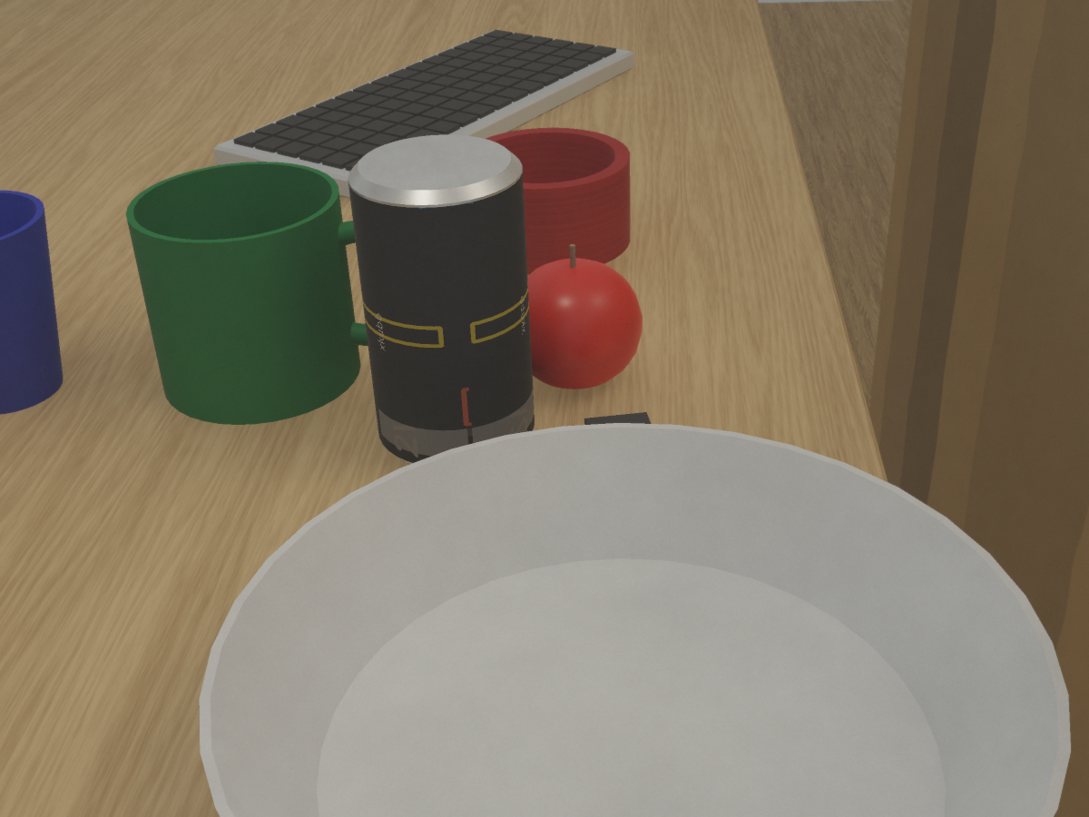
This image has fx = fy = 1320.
In the real scene, the keyboard at (434, 102) and the can at (444, 291) are separated by 0.43 m, point to point.
Relative to the camera, the keyboard at (434, 102) sits at a depth of 0.89 m.
The picture puts the can at (444, 291) at a depth of 0.49 m.
Comparing the mug at (248, 293) with the spot at (387, 513), the nearer to the camera is the spot at (387, 513).
The estimated depth of the spot at (678, 799) from the camera is 0.38 m.
Of the spot at (999, 587) and the spot at (504, 316), the one in front from the camera's view is the spot at (999, 587).
